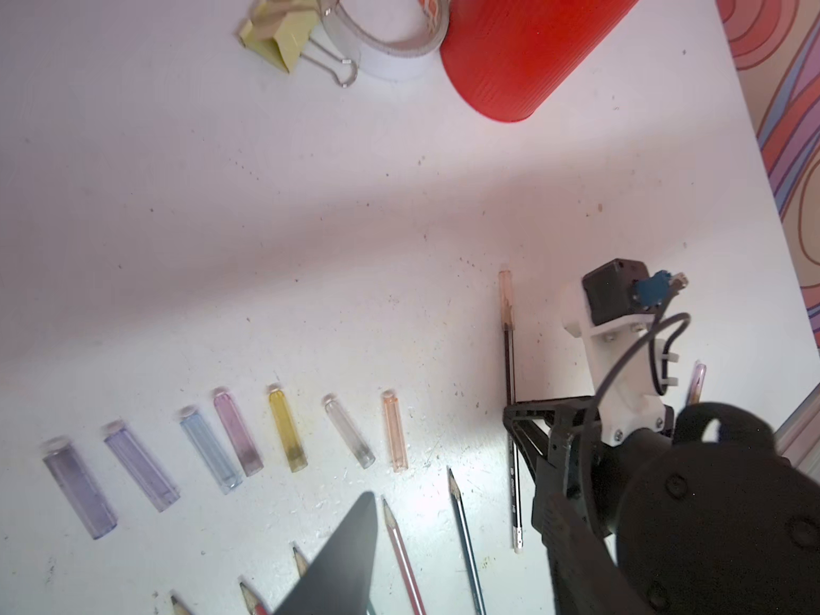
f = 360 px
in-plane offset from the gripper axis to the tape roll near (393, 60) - 0.048 meters to the left, then 0.124 meters up.
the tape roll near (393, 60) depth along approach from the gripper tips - 0.239 meters.
